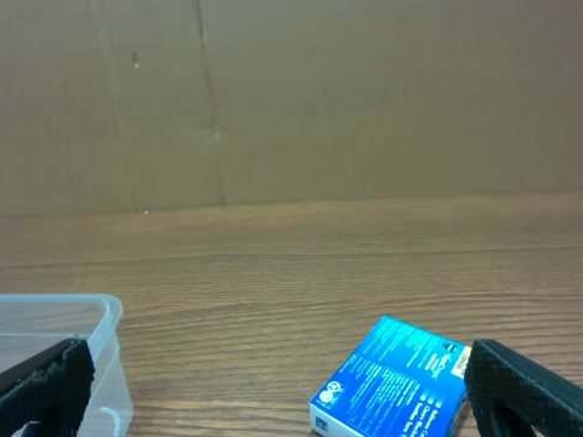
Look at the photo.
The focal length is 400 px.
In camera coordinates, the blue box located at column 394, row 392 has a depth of 26 cm.
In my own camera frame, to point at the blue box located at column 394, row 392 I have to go down.
